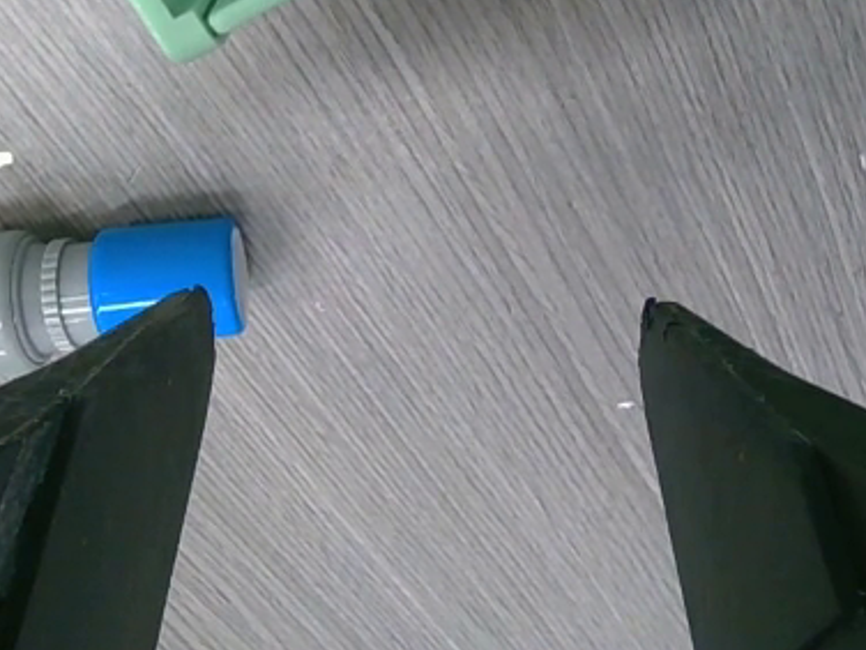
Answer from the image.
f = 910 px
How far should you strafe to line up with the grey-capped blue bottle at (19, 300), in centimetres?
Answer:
8.7 cm to the left, more or less.
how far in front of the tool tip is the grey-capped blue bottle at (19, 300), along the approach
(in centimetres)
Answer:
2.5 cm along the approach axis.
